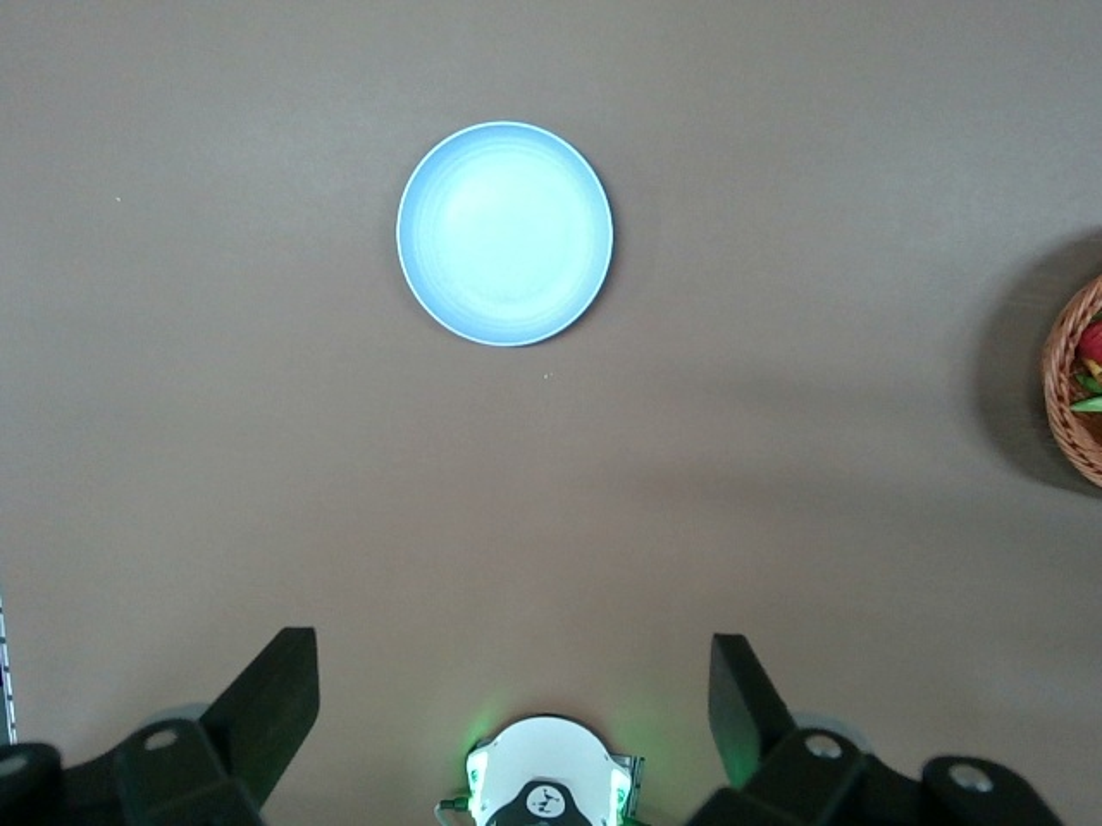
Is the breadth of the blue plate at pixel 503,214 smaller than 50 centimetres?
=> Yes.
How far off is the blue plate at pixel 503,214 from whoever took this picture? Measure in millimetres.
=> 625
